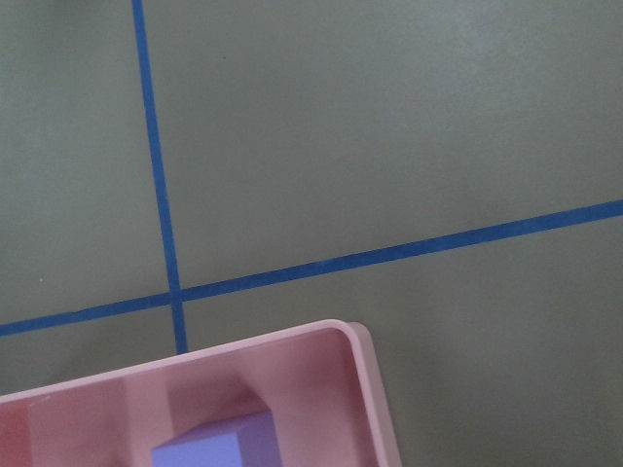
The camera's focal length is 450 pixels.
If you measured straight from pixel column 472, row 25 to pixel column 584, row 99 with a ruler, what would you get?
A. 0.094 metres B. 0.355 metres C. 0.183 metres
A
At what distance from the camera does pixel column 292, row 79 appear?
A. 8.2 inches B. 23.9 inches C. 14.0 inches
C
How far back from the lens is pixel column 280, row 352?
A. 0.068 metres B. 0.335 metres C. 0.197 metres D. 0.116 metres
B
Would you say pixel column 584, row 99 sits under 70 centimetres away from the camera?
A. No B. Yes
B
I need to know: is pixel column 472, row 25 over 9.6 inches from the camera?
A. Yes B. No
A
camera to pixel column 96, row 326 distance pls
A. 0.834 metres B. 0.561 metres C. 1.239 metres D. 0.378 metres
D
